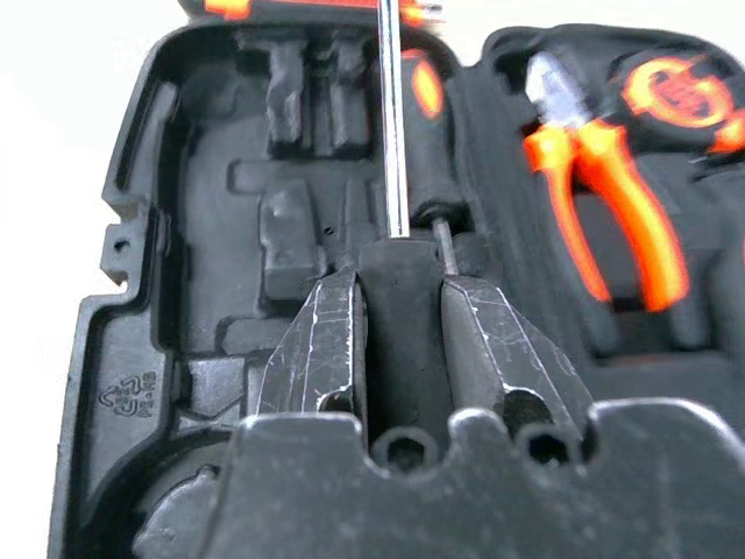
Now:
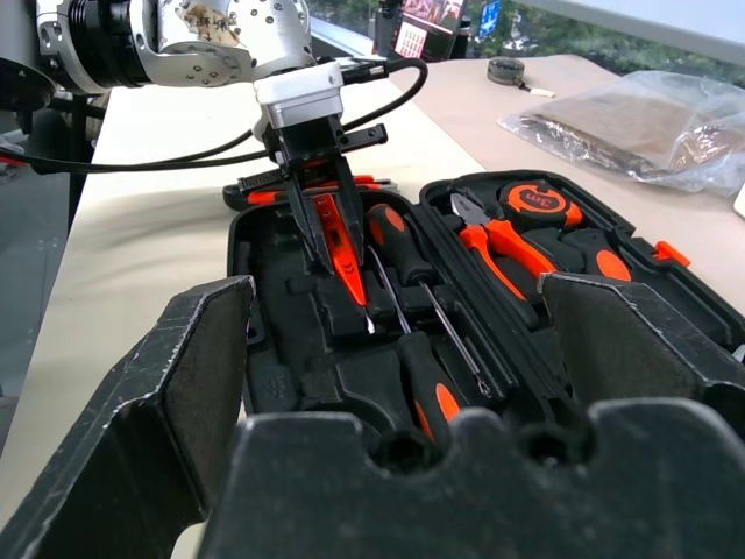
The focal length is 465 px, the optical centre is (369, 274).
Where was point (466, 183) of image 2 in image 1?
[566, 37]
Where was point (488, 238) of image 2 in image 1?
[573, 155]
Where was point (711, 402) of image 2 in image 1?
on the gripper
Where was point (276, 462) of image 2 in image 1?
on the gripper
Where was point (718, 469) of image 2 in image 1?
on the gripper
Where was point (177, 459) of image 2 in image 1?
on the gripper
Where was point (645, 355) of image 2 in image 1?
on the gripper
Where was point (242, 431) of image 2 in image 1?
on the gripper
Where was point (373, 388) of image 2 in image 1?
hidden
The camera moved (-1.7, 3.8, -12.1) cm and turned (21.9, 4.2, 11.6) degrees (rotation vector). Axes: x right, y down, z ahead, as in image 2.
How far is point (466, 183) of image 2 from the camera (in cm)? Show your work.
In image 1: (566, 37)
Lens distortion: small
Corrected for the turn = (566, 37) rotated by (-21.9, -4.2, -11.6) degrees = (479, 209)
Parallax in y = 209 - 183 = 26 px
Pixels from centre = 209 - 274 = -65 px
Depth = (focal length · move down - pixels from centre · move ahead) / parallax = (465 · 3.8 - (-65) · (-12.1)) / 26 = (1767 - 786.5) / 26 = 980.5 / 26 = 37.7 cm
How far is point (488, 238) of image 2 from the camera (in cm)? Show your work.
In image 1: (573, 155)
Lens distortion: small
Corrected for the turn = (573, 155) rotated by (-21.9, -4.2, -11.6) degrees = (518, 302)
Parallax in y = 302 - 238 = 64 px
Pixels from centre = 302 - 274 = 28 px
Depth = (focal length · move down - pixels from centre · move ahead) / parallax = (465 · 3.8 - 28 · (-12.1)) / 64 = (1767 - (-338.8)) / 64 = 2105.8 / 64 = 32.9 cm
